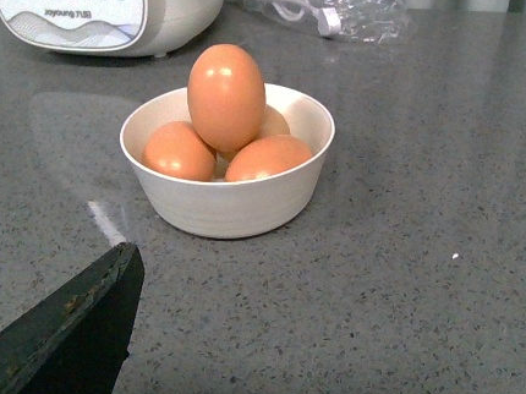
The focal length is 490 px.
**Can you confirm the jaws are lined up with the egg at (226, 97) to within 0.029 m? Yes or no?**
No.

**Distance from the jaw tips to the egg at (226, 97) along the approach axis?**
15.8 cm from the fingertips.

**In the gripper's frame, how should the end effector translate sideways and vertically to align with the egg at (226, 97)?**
Move 4.3 cm left and 3.5 cm down.

